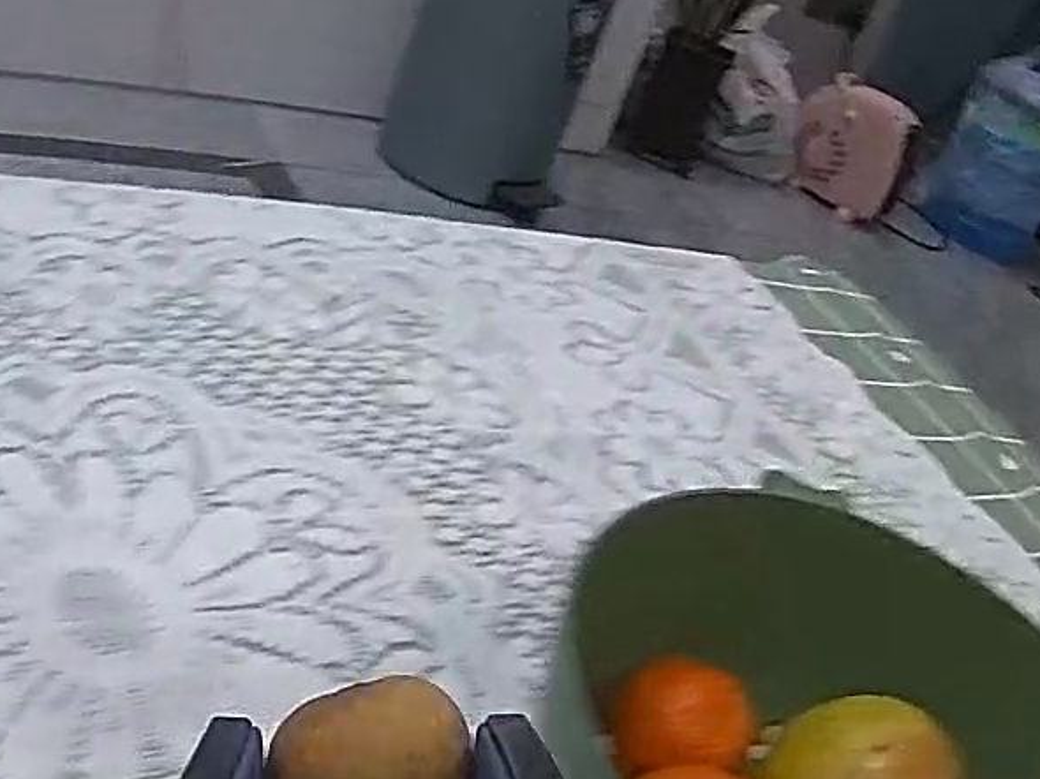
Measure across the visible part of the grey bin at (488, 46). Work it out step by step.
True size ≈ 23.8 cm
Edges: (418, 22), (583, 80)
Size in the image = sqrt((583 - 418)^2 + (80 - 22)^2) = 175 px
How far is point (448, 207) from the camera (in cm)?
178.2
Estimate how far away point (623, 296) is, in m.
0.678
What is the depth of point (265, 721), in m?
0.367
